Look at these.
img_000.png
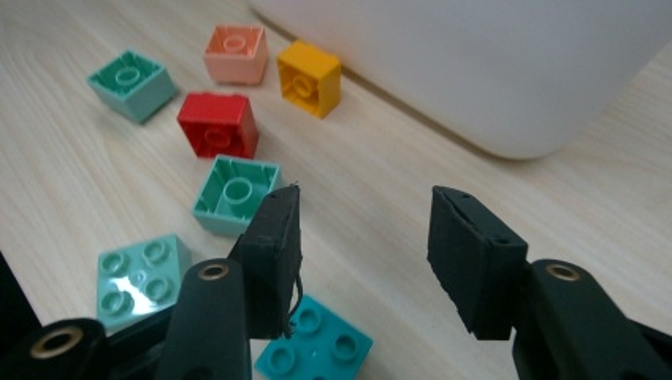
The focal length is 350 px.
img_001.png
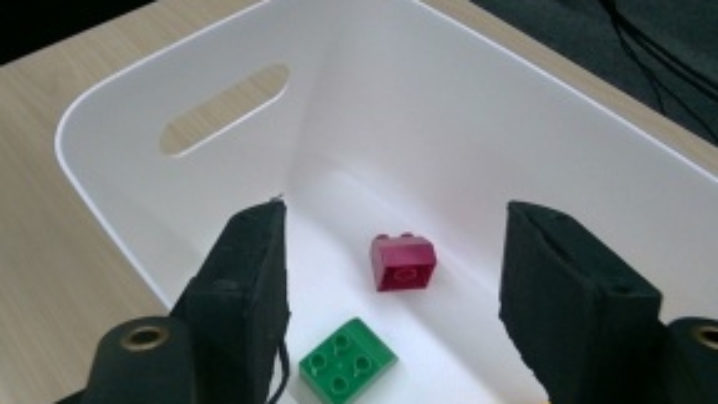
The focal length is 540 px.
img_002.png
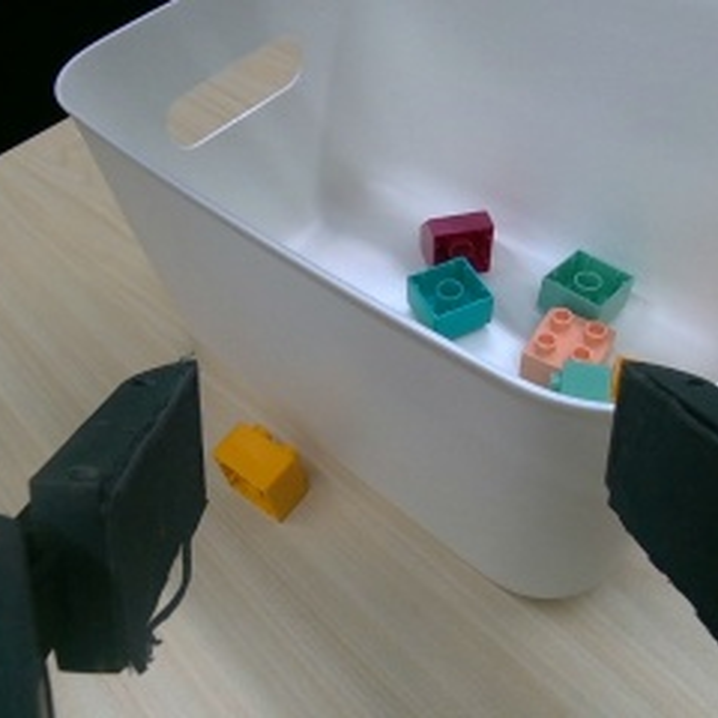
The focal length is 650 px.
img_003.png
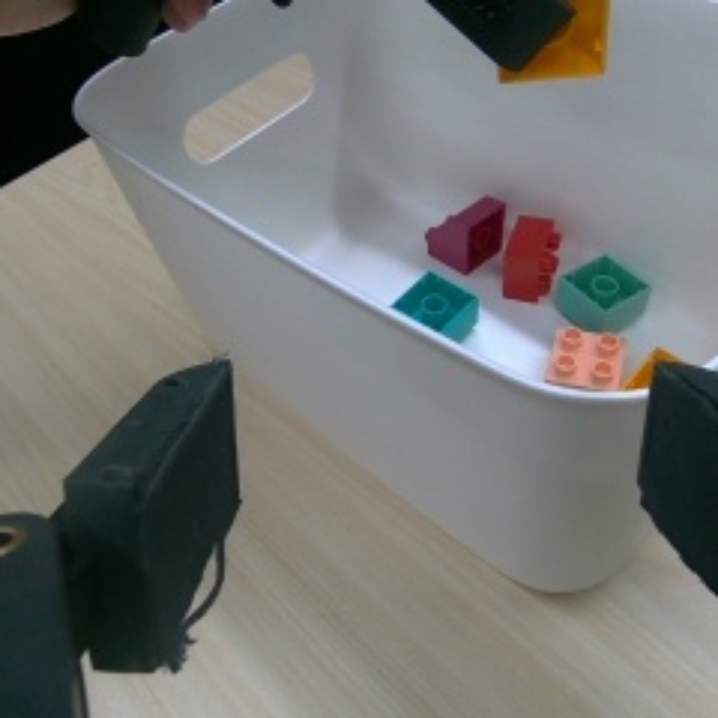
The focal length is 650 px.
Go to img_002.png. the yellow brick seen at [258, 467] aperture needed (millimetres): 41
